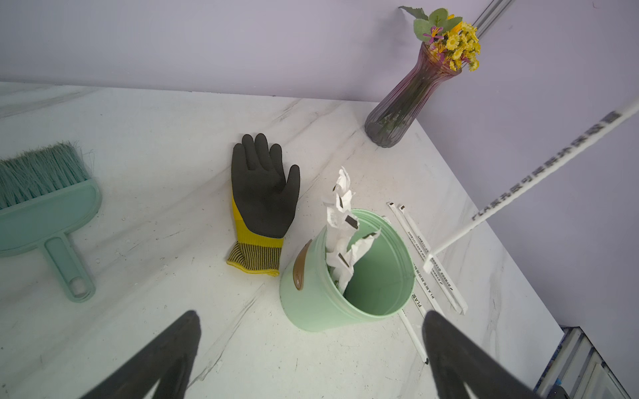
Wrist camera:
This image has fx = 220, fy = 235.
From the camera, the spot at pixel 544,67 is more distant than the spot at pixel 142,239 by 24.1 cm.
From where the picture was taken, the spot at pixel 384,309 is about 23.3 cm away.
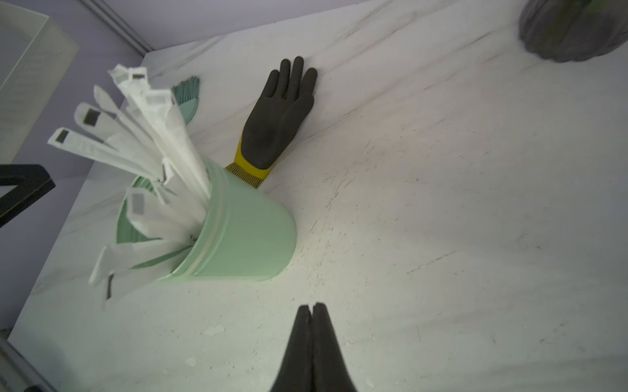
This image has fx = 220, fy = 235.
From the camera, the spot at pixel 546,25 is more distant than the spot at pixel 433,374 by 3.6 cm.
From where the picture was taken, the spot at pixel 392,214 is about 26.5 cm away.
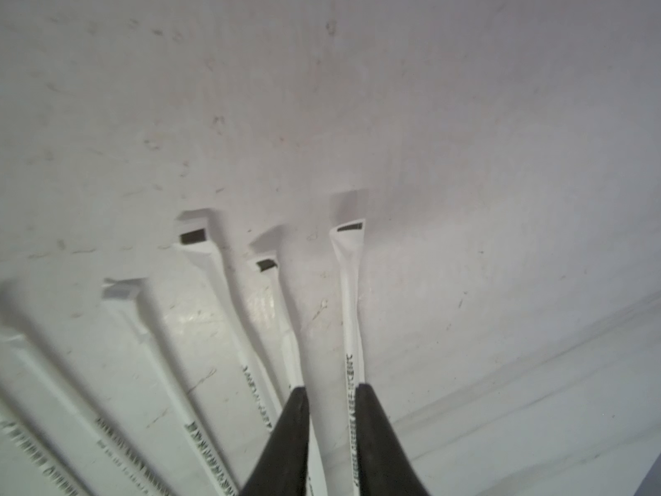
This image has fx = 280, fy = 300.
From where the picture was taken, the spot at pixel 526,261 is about 14.1 cm away.
